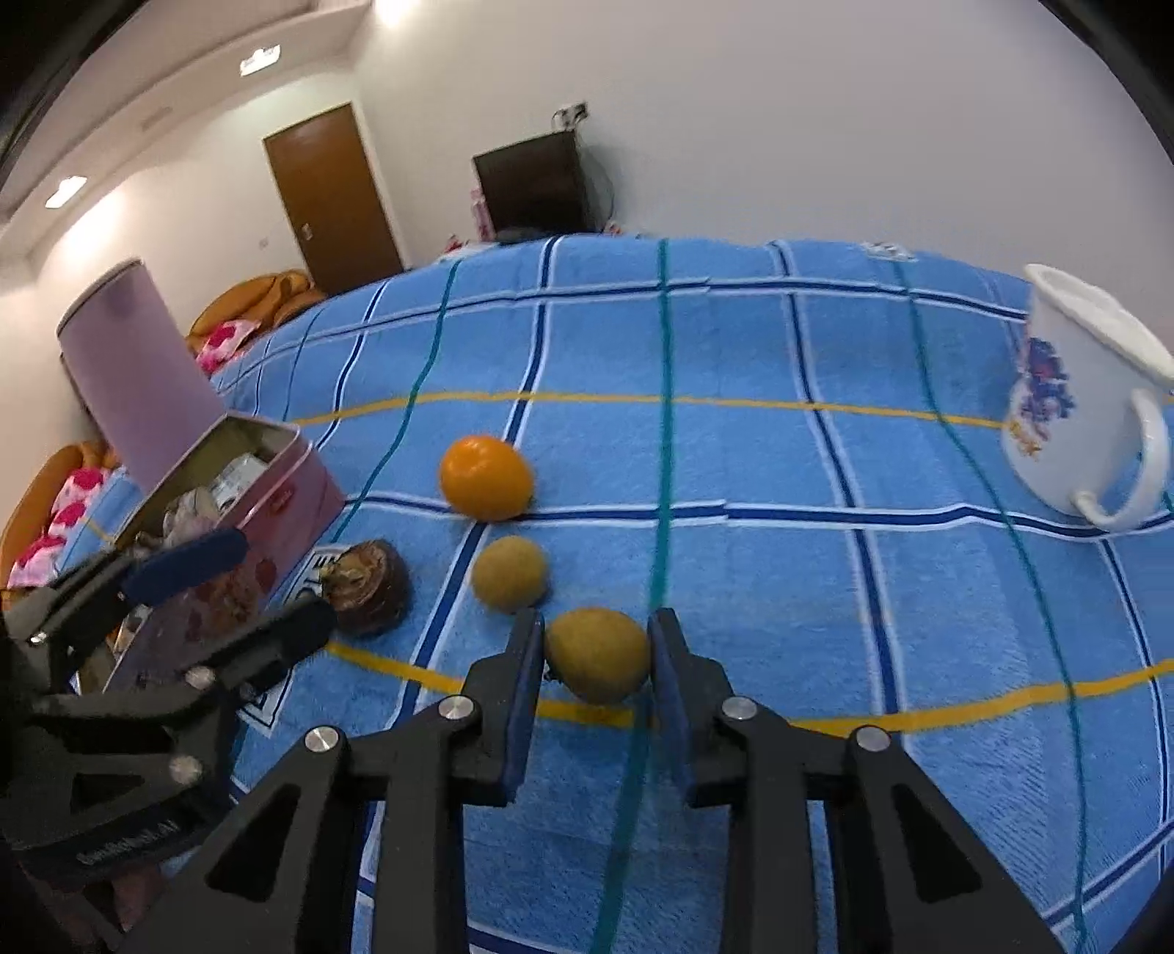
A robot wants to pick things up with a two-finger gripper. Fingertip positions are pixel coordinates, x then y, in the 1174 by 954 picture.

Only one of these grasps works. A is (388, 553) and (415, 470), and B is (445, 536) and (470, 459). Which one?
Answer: B

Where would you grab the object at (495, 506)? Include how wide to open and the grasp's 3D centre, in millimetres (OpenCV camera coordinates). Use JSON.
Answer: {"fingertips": [[409, 514], [578, 478]], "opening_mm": 77, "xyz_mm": [-43, -4, 187]}

